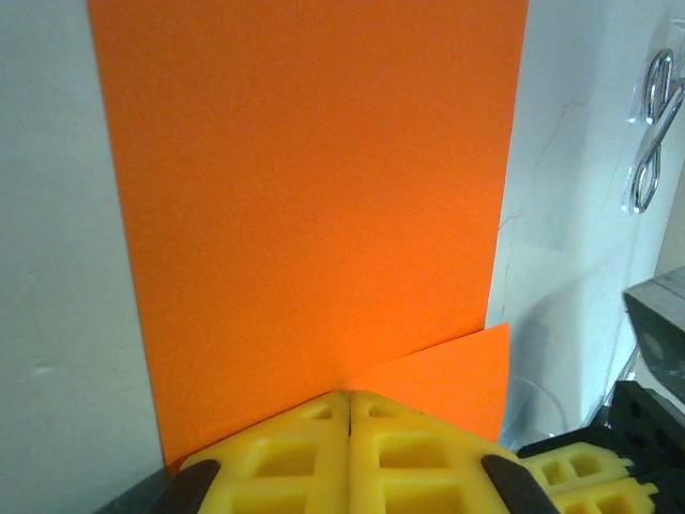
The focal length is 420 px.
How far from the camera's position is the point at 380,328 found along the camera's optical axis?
3.80 inches

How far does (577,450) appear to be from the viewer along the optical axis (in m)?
0.164

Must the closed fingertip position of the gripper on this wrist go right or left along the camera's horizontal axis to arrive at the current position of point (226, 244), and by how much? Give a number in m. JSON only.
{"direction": "left", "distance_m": 0.019}

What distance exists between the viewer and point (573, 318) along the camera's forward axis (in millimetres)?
241

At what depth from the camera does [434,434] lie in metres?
0.071

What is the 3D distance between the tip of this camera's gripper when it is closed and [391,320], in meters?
0.023

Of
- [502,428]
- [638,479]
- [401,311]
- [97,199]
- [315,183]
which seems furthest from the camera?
[502,428]

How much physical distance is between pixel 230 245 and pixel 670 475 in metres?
0.169

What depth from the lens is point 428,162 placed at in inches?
3.75

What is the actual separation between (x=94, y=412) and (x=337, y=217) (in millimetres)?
48

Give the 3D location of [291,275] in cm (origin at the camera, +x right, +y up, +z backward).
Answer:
(-0.9, -0.3, -7.3)

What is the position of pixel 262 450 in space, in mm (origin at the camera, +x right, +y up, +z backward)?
(-13, -32, -69)

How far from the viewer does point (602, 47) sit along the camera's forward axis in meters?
0.169

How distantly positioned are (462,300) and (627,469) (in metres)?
0.097

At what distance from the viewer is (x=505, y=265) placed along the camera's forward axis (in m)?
0.145

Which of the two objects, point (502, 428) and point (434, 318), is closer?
point (434, 318)

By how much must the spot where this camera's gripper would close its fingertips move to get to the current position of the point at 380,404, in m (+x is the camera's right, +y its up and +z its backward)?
(0.006, 0.006, 0.011)

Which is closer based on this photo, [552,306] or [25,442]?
[25,442]

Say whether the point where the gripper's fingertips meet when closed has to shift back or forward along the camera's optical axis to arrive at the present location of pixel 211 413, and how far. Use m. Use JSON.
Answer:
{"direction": "back", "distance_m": 0.026}

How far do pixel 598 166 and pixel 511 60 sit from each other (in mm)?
125

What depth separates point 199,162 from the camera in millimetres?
56

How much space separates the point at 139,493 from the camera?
0.204ft

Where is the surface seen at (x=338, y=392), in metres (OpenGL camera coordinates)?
(-0.001, -0.028, -0.088)

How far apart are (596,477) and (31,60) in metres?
0.192

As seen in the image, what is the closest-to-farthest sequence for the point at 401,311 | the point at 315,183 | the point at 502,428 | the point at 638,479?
the point at 315,183 → the point at 401,311 → the point at 638,479 → the point at 502,428

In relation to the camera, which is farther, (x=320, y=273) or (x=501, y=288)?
(x=501, y=288)

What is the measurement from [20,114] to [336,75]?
0.148 ft
